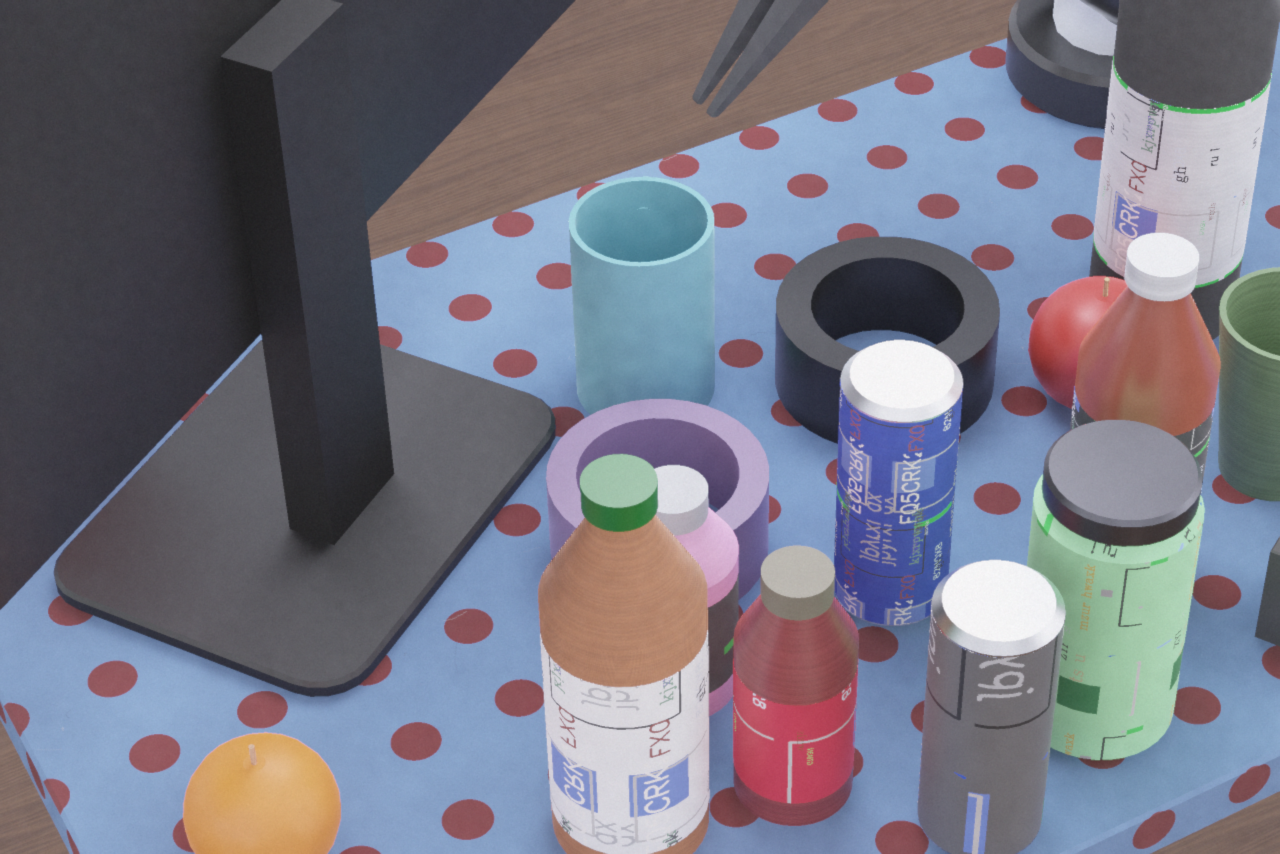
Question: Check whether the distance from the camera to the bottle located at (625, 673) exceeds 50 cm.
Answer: Yes.

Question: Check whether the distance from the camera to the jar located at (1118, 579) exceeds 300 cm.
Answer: No.

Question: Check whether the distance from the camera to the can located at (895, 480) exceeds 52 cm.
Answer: Yes.

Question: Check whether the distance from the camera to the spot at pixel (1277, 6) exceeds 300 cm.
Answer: No.

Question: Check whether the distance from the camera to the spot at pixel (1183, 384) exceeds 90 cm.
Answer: Yes.

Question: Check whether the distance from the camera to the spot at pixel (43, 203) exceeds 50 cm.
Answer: Yes.

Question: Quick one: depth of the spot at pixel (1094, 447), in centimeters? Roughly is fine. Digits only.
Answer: 116

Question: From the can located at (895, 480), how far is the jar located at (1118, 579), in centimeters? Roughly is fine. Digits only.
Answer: 12

